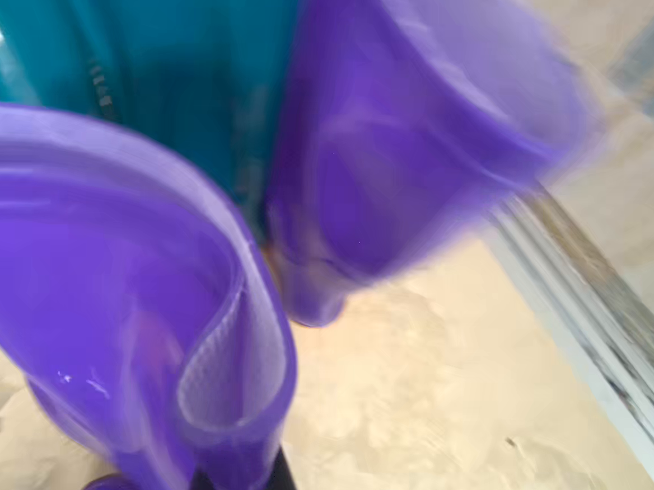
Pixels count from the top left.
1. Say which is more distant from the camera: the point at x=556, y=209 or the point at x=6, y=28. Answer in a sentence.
The point at x=556, y=209 is farther.
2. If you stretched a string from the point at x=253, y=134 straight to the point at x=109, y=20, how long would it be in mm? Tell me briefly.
Best guess: 103 millimeters.
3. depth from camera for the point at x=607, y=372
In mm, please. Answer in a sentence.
I'd estimate 377 millimeters.
